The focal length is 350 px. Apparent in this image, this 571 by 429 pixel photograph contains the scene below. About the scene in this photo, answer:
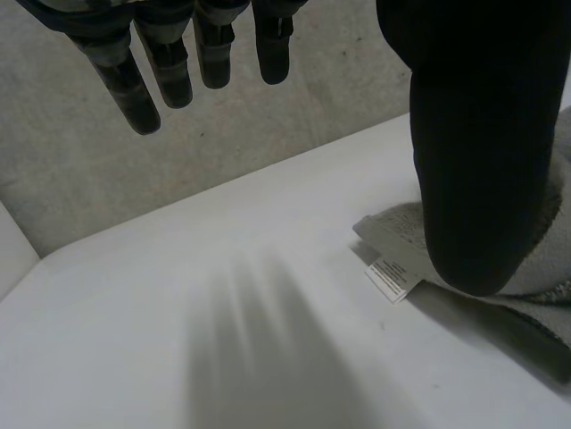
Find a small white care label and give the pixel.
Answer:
(390, 279)

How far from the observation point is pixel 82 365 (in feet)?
1.04

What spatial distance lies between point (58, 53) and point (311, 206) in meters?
0.48

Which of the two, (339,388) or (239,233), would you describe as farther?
(239,233)

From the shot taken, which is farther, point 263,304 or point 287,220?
point 287,220

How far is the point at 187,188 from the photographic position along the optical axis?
67.4 centimetres

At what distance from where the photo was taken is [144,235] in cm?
56.7

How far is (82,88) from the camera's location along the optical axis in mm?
580

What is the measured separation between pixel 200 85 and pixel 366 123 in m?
0.34

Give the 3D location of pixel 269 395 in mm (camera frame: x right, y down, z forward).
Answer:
(-11, 115, 225)

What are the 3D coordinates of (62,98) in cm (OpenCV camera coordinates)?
(-37.3, -19.7, 57.7)

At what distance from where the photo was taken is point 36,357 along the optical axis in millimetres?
351

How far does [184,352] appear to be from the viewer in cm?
28.9

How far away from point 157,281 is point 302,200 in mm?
216

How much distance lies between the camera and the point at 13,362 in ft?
1.17

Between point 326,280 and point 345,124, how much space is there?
1.564 feet

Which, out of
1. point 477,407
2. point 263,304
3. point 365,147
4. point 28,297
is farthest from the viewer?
point 365,147

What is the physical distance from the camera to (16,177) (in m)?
0.59
